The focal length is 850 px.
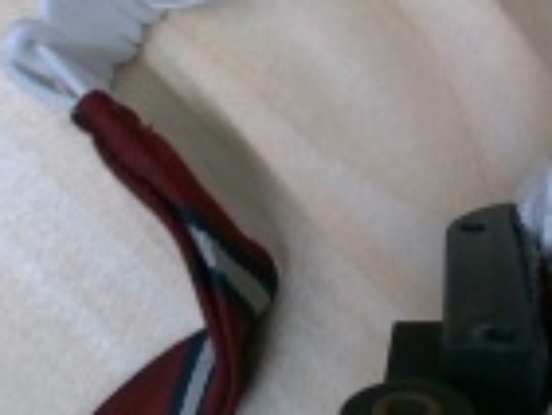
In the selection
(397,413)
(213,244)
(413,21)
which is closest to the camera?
(397,413)

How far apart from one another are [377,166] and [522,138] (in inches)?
0.80

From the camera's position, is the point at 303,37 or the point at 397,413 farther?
the point at 303,37

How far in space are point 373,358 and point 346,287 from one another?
0.035 feet

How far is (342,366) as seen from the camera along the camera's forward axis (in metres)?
0.119

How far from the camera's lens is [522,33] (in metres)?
0.113

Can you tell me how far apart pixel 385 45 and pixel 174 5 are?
1.10 inches

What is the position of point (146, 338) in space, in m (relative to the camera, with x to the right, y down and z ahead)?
(-0.017, 0.018, 0.123)

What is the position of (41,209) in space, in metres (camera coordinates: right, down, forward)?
(-0.031, 0.000, 0.125)

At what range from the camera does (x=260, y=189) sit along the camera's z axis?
120mm

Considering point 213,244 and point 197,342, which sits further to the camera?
point 197,342

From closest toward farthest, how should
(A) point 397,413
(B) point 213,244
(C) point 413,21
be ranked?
(A) point 397,413, (B) point 213,244, (C) point 413,21

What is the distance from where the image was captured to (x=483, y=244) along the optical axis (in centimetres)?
8.8

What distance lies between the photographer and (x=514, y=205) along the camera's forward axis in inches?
4.01

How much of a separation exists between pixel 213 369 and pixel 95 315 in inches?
0.76

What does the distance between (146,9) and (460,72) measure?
42 millimetres

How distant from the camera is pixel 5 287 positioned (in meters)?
0.126

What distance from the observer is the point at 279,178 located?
119mm

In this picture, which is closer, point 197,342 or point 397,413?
point 397,413

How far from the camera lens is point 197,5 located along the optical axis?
12.0 centimetres

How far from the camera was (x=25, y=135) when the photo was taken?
0.408ft

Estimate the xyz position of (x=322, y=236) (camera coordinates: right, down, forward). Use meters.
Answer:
(0.007, 0.004, 0.119)
